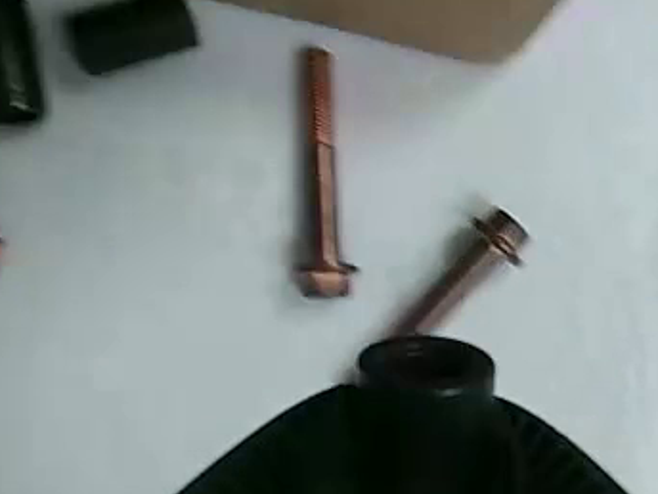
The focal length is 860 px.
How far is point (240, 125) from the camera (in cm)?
26.2
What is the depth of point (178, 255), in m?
0.260
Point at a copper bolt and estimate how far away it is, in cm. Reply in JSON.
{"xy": [326, 276], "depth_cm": 24.9}
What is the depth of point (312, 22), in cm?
26.2
